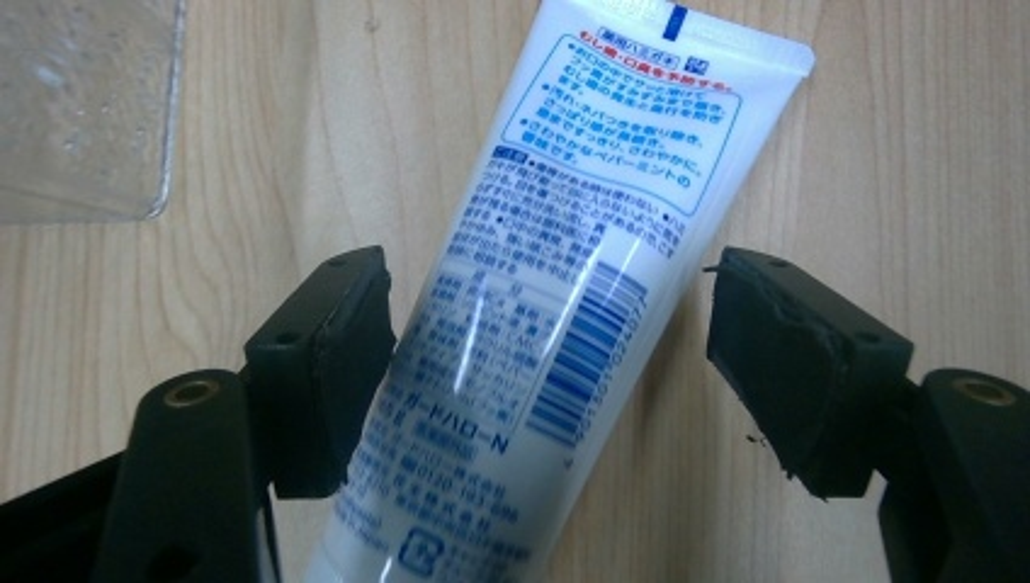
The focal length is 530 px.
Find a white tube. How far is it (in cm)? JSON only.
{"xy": [572, 280], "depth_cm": 9.5}
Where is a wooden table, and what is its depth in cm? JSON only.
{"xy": [924, 183], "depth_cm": 11.4}
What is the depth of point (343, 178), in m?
0.133
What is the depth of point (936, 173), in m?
0.114
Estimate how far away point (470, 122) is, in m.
0.130
